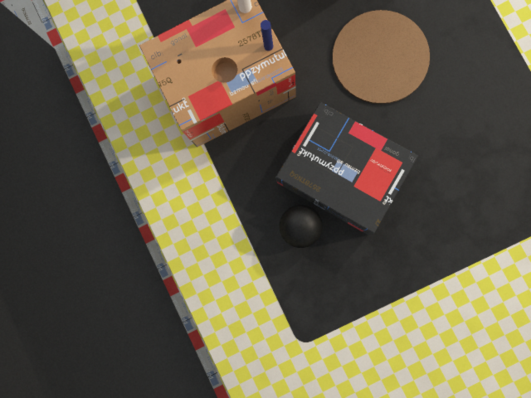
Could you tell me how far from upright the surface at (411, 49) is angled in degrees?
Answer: 90°
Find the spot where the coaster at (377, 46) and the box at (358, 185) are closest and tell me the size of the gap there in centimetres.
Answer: 3.1 centimetres
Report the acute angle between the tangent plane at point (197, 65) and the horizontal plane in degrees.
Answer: 0°
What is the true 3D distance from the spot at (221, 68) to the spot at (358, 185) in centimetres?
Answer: 16.0 centimetres
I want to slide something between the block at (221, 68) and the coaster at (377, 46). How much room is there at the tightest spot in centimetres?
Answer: 4.5 centimetres
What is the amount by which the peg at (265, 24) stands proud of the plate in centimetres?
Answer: 4.4 centimetres
